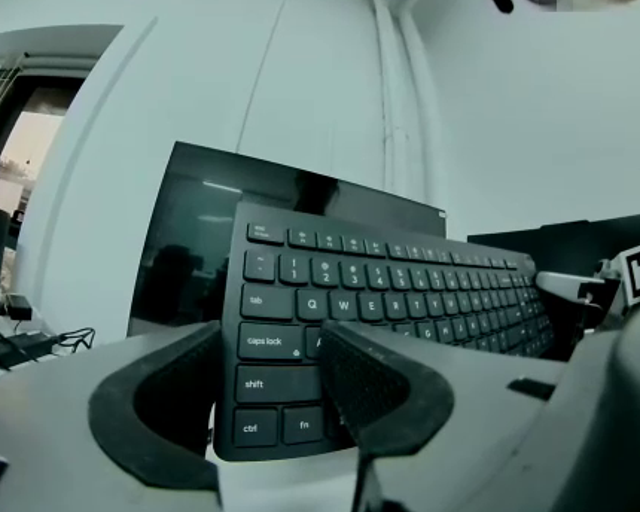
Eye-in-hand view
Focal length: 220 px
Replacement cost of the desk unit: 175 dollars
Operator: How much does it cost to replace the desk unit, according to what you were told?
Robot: Replacing the desk unit costs 175 dollars.
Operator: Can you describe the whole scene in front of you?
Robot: My two dark gripper fingers are around the left end of a black keyboard, which is tilted up above a pale surface. Behind it is a dark, glossy screen, with white walls and pipes in the background. Part of another gripper or arm reaches the keyboard's far end on the right, and some black cables lie on the left.
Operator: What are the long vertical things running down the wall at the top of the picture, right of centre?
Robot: They are white pipes.
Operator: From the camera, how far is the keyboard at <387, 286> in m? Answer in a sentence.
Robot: From the viewpoint of this photo, the keyboard at <387, 286> is 0.125 m away.
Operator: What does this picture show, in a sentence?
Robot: It shows a black keyboard held up in front of a dark screen in a white-walled room, with gripper fingers at its near end.
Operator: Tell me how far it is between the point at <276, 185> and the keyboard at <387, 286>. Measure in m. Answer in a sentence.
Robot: The straight-line distance between the point at <276, 185> and the keyboard at <387, 286> is 0.308 m.
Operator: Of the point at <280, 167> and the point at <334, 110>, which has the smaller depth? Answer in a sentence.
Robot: Looking at the point at <280, 167> and the point at <334, 110>, what sits nearer the lens is the point at <280, 167>.
